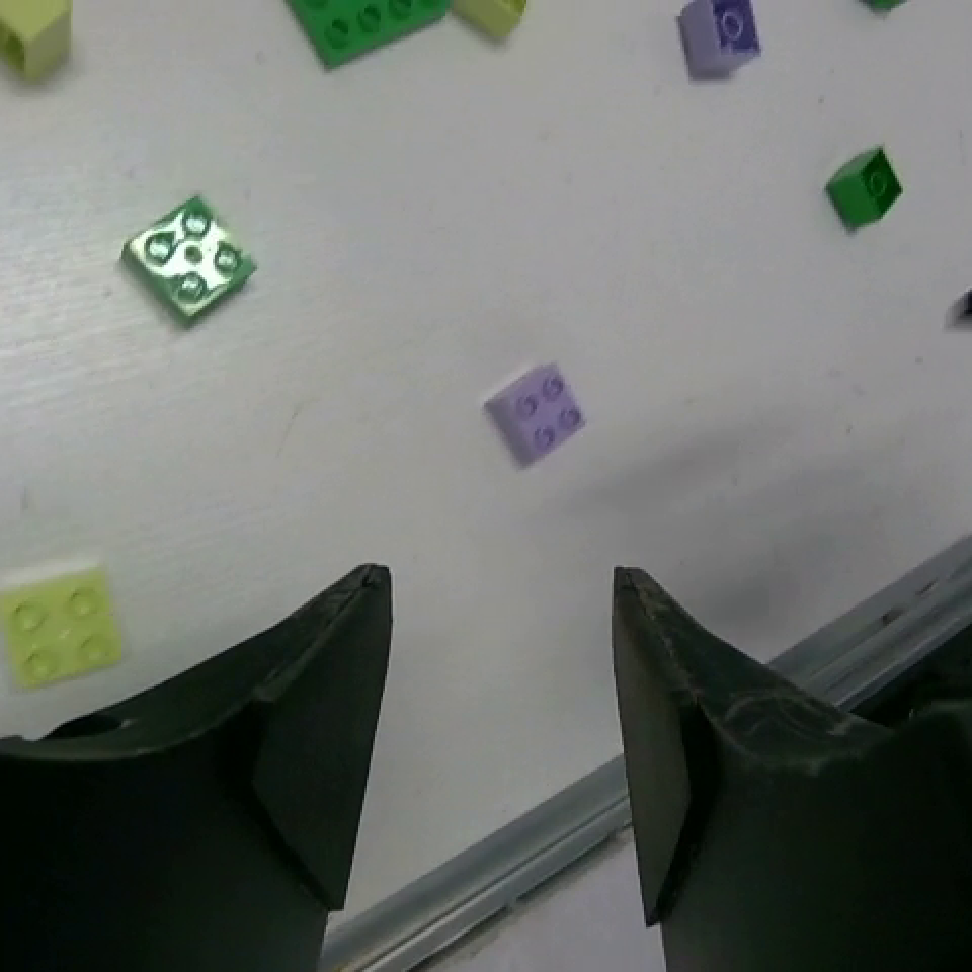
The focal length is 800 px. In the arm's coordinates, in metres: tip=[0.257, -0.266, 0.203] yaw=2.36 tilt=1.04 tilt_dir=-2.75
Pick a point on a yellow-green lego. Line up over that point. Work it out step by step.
Yellow-green lego: pixel (61, 624)
Going straight down, the gripper lands at: (255, 551)
Gap right in the image ≈ -0.066 m
Gap up in the image ≈ -0.023 m
Image right, in the arm's axes = (cos(yaw), sin(yaw)) = (cos(2.36), sin(2.36)) = (-0.710, 0.704)
Image up, in the arm's axes = (-sin(yaw), cos(yaw)) = (-0.704, -0.710)
Move = gap right × image right + gap up × image up = -0.066 × (-0.710, 0.704) + (-0.023) × (-0.704, -0.710) = (0.063, -0.030) m
Goal = tip + move = (0.257, -0.266) + (0.063, -0.030) = (0.320, -0.296) m
Distance to move = √(0.063² + (-0.030)²) = 0.070 m
Lined up before moving (within 0.02 m)? 0.070 ≥ 0.02, so no
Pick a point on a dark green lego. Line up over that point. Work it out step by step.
Dark green lego: pixel (191, 258)
Going straight down, the gripper lands at: (255, 551)
Gap right in the image ≈ -0.029 m
Gap up in the image ≈ 0.104 m
Image right, in the arm's axes = (cos(yaw), sin(yaw)) = (cos(2.36), sin(2.36)) = (-0.710, 0.704)
Image up, in the arm's axes = (-sin(yaw), cos(yaw)) = (-0.704, -0.710)
Move = gap right × image right + gap up × image up = -0.029 × (-0.710, 0.704) + 0.104 × (-0.704, -0.710) = (-0.053, -0.094) m
Goal = tip + move = (0.257, -0.266) + (-0.053, -0.094) = (0.204, -0.360) m
Distance to move = √((-0.053)² + (-0.094)²) = 0.108 m
Lined up before moving (within 0.02 m)? 0.108 ≥ 0.02, so no
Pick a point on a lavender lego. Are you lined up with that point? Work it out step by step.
Lavender lego: pixel (539, 414)
Going straight down, the gripper lands at: (255, 551)
Gap right in the image ≈ 0.115 m
Gap up in the image ≈ 0.058 m
Image right, in the arm's axes = (cos(yaw), sin(yaw)) = (cos(2.36), sin(2.36)) = (-0.710, 0.704)
Image up, in the arm's axes = (-sin(yaw), cos(yaw)) = (-0.704, -0.710)
Move = gap right × image right + gap up × image up = 0.115 × (-0.710, 0.704) + 0.058 × (-0.704, -0.710) = (-0.122, 0.040) m
Goal = tip + move = (0.257, -0.266) + (-0.122, 0.040) = (0.135, -0.226) m
Distance to move = √((-0.122)² + 0.040²) = 0.128 m
Lined up (within 0.02 m)? 0.128 ≥ 0.02, so no
